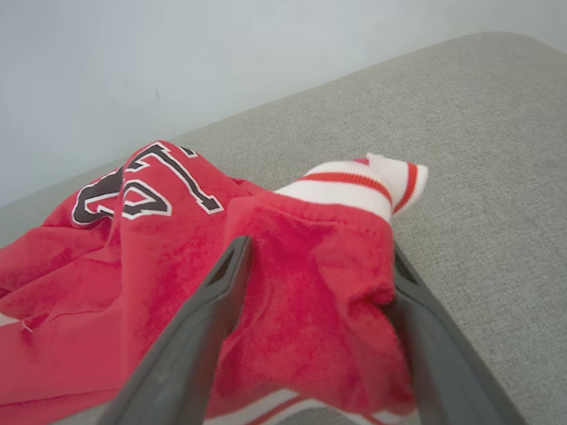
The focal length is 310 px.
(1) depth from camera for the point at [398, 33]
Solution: 49.6 cm or so.
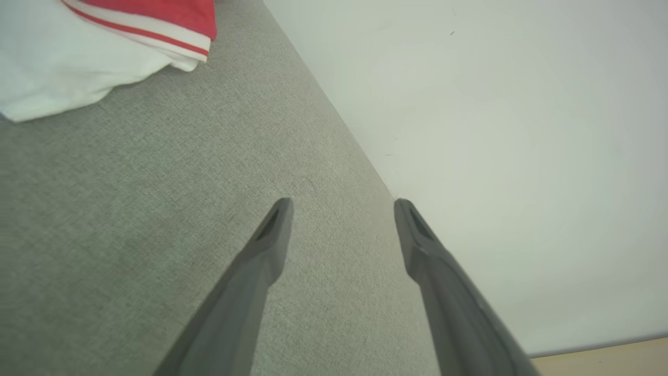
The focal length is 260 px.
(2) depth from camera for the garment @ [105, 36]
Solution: 12.5 cm or so.
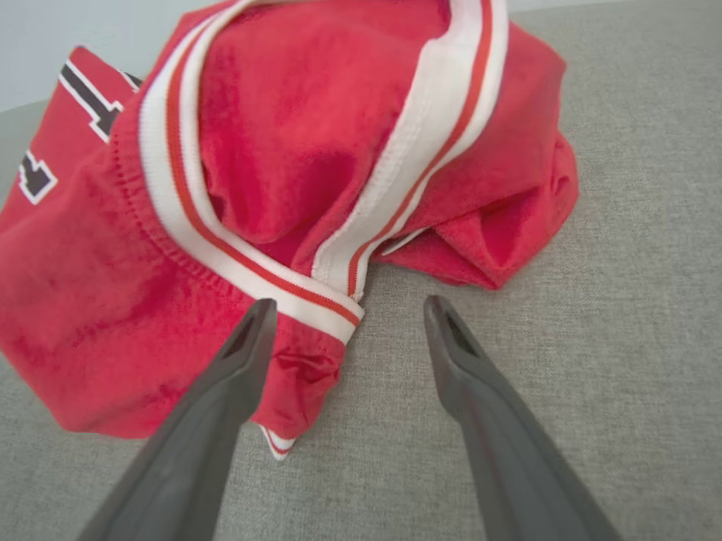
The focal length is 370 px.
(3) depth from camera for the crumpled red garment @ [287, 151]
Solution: 9.9 cm or so.
